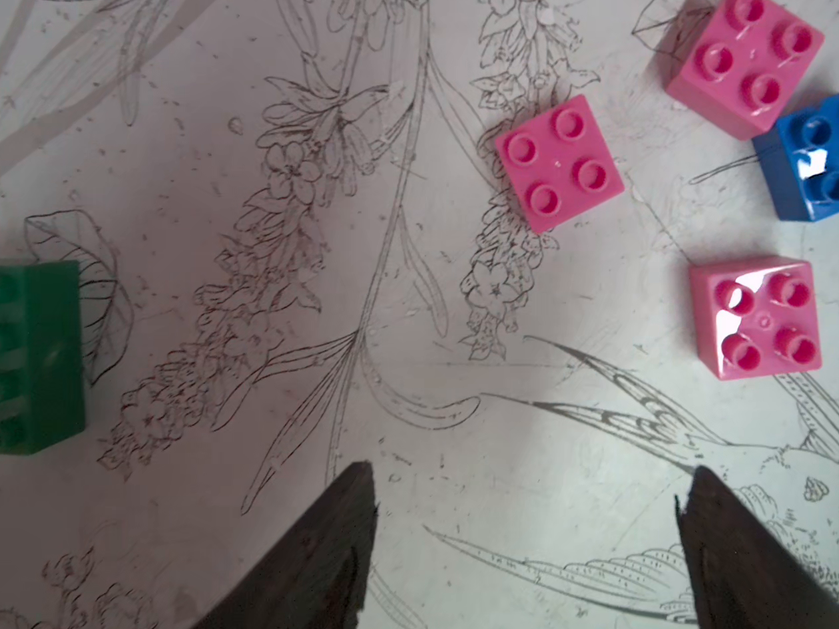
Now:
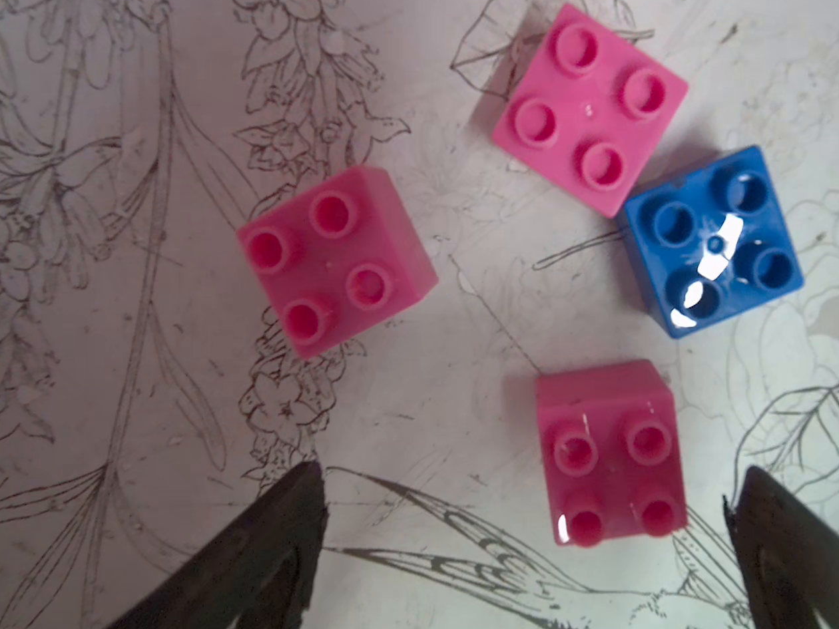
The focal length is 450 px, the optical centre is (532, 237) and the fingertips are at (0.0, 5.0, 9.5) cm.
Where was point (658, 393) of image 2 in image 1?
[801, 264]
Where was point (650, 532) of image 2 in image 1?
[799, 368]
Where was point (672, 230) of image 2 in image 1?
[816, 136]
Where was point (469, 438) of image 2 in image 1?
[635, 315]
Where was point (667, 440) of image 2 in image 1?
[810, 294]
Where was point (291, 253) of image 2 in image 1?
[541, 151]
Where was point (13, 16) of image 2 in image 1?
[320, 0]
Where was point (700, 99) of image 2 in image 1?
[825, 52]
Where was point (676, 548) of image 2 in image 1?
[799, 410]
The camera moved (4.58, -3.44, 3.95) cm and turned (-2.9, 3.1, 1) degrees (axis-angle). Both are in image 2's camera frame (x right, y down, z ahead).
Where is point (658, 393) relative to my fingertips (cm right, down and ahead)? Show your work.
In image 1: (801, 264)
Lens distortion: small
Corrected for the turn = (801, 264) rotated by (2.9, -3.1, -1) degrees = (769, 236)
Shift in y = 236 - 393 = -157 px
Pixels from centre = 236 - 237 = -1 px
Depth = (focal length * move down - pixels from centre * move ahead) / shift = (450 * (-3.44) - (-1) * 3.95) / (-157) = (-1548 - (-3.95)) / (-157) = -1544.05 / (-157) = 9.8 cm
Right of the camera ~ 2.8 cm
Down from the camera ~ 3.2 cm
Offset = (right, down, depth) - fingertips = (2.8, 3.2, 9.8) - (0.0, 5.0, 9.5) = (2.8, -1.8, 0.3) cm
Between the fingers? maybe
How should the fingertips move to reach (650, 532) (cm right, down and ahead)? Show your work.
In image 1: (799, 368)
Lens distortion: small
Corrected for the turn = (799, 368) rotated by (2.9, -3.1, -1) degrees = (766, 336)
Shift in y = 336 - 532 = -196 px
Pixels from centre = 336 - 237 = 99 px
Depth = (focal length * move down - pixels from centre * move ahead) / shift = (450 * (-3.44) - 99 * 3.95) / (-196) = (-1548 - 391.05) / (-196) = -1939.05 / (-196) = 9.9 cm
Right of the camera ~ 2.6 cm
Down from the camera ~ 6.1 cm
Offset = (right, down, depth) - fingertips = (2.6, 6.1, 9.9) - (0.0, 5.0, 9.5) = (2.6, 1.1, 0.4) cm
Between the fingers? maybe
